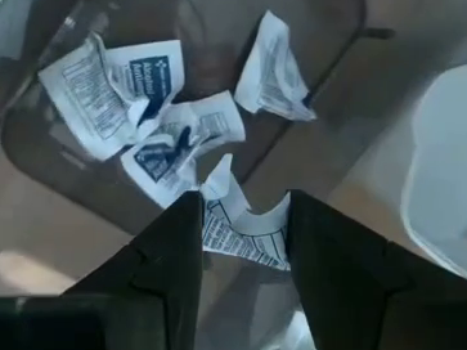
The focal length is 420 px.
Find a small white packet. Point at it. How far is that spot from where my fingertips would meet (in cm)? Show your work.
Where the fingertips would meet: at (240, 204), depth ~ 11.0 cm
Small white packet: at (270, 89), depth ~ 20.0 cm
Forward = object depth - fingertip depth = 20.0 - 11.0 = 9.0 cm
Right of the fingertips ~ 2.3 cm
Down from the fingertips ~ -3.9 cm
Straight-line distance = sqrt(forward**2 + right**2 + down**2) = sqrt(9.0**2 + 2.3**2 + (-3.9)**2) = 10.1 cm
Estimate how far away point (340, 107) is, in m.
0.22
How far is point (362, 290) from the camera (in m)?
0.07
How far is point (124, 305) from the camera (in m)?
0.04
